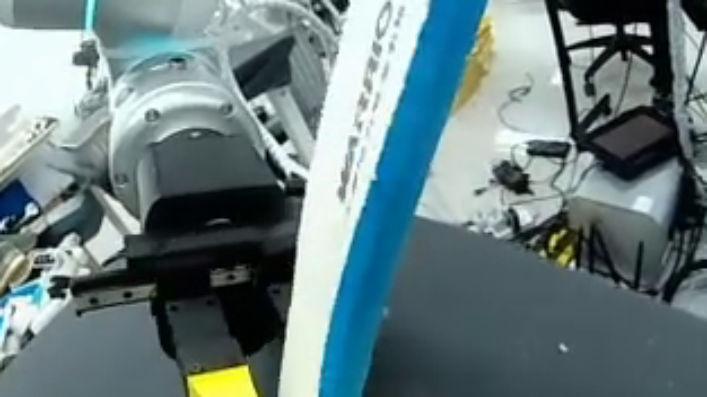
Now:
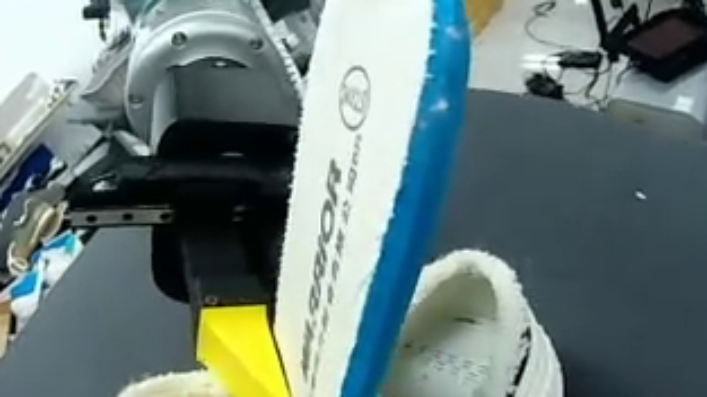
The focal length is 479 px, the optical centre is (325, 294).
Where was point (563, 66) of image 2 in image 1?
[532, 154]
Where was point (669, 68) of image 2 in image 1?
[633, 167]
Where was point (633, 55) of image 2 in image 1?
[598, 153]
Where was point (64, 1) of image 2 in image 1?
[58, 41]
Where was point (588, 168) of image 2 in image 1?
[524, 316]
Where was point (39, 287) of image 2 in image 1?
[4, 333]
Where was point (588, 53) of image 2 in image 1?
[557, 142]
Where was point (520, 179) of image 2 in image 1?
[462, 322]
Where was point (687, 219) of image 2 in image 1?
[605, 372]
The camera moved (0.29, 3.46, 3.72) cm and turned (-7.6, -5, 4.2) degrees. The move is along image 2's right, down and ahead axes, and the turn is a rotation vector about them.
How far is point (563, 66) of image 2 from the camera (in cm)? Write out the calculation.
Same point in image 1: (532, 154)
Lens distortion: too large to triangulate
Depth by eye ≈ 144.0 cm
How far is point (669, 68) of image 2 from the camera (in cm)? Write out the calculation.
Same point in image 1: (633, 167)
Lens distortion: too large to triangulate
Depth by eye ≈ 73.1 cm
